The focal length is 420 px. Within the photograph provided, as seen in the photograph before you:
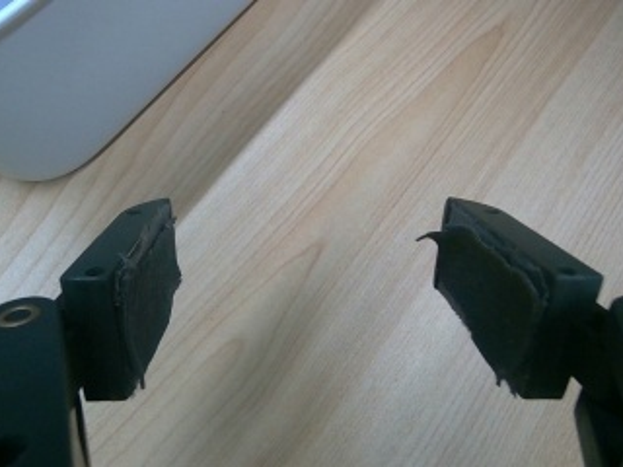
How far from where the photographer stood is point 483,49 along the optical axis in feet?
0.679

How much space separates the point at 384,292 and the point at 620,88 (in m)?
0.153

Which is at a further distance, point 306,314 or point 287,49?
point 287,49

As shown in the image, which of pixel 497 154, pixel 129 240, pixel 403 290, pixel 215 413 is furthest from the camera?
pixel 497 154

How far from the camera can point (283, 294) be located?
163 mm

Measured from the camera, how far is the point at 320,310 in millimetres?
163

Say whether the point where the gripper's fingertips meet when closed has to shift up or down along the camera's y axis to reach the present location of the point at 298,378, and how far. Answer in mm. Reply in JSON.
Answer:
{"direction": "down", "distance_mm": 51}

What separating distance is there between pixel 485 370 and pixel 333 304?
0.203ft

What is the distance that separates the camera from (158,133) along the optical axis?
176 mm

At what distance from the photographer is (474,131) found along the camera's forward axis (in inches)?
7.62

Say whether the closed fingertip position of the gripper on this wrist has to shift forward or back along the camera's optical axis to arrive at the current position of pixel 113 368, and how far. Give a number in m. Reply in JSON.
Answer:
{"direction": "back", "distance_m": 0.039}

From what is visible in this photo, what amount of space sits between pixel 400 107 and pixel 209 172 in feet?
0.294

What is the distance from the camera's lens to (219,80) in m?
0.186

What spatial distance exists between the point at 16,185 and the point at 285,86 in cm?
12.1

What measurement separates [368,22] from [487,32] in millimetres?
58

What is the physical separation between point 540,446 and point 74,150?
20.3 centimetres

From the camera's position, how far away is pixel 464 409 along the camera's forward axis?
0.523 feet

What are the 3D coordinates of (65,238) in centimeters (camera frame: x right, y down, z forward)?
(-9.7, 0.2, 15.9)

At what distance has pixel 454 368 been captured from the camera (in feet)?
0.535

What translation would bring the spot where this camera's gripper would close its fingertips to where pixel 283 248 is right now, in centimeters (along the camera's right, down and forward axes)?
(-1.2, 0.4, 5.6)

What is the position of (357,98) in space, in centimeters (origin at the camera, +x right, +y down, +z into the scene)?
(2.0, -6.1, 19.1)

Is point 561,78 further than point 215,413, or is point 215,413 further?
point 561,78

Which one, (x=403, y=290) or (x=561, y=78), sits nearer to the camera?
(x=403, y=290)

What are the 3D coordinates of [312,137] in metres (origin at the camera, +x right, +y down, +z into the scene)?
(0.000, -0.042, 0.183)

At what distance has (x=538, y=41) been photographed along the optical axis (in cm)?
21.2

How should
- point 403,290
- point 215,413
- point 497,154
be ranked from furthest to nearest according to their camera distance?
point 497,154
point 403,290
point 215,413

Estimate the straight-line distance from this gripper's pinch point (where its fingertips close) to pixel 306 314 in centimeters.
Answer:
5.8
